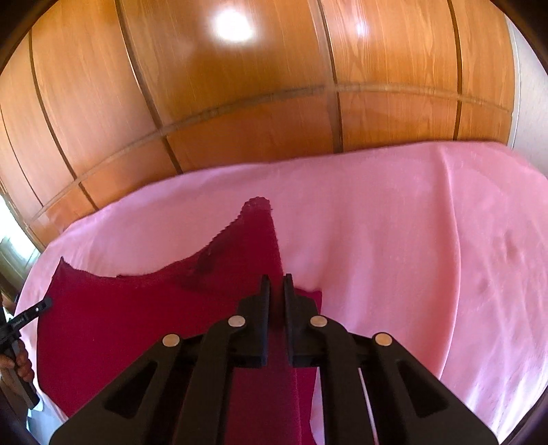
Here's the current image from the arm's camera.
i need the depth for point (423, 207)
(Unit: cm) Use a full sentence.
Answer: In this image, the depth of point (423, 207) is roughly 24.6 cm.
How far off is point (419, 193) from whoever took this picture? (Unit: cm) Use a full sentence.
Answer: Point (419, 193) sits 26.8 cm from the camera.
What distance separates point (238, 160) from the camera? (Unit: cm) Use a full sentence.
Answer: Along the camera's viewing axis, point (238, 160) is 45.2 cm out.
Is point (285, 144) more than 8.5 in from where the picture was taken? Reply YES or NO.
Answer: YES
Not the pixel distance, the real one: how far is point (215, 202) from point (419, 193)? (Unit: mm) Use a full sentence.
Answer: Going straight from point (215, 202) to point (419, 193) covers 359 mm.
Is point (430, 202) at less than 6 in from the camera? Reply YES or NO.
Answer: NO
